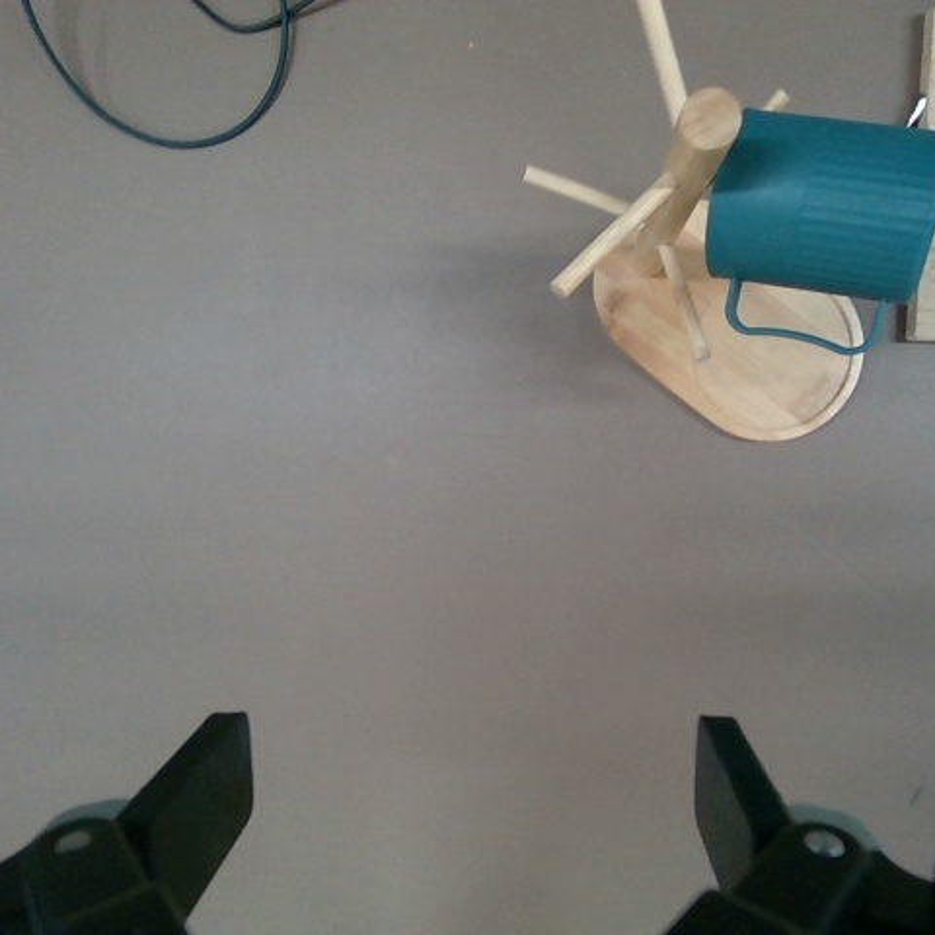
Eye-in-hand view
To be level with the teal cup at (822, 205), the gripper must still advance 187 millimetres.
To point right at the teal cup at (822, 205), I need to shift 145 millimetres right and 167 millimetres up.
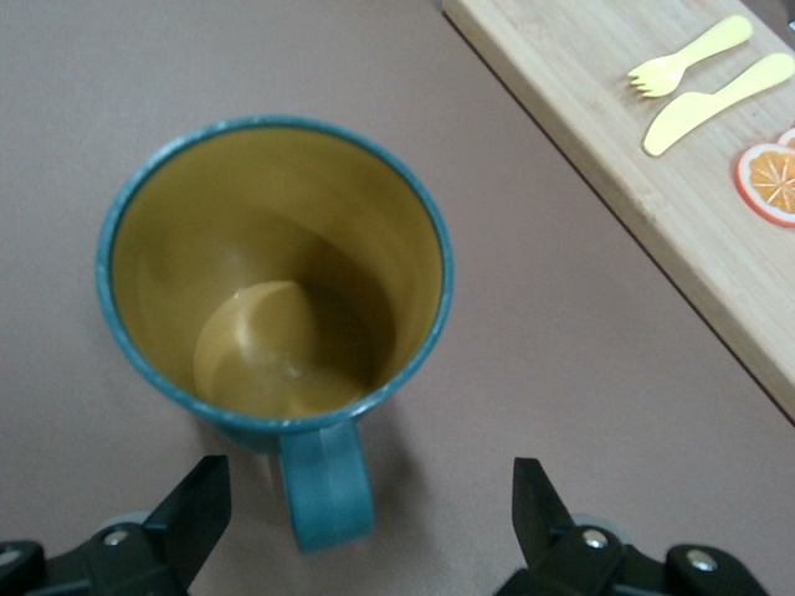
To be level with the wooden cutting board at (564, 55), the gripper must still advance 153 millimetres.
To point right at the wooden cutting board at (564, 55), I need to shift 112 millimetres right and 205 millimetres up.
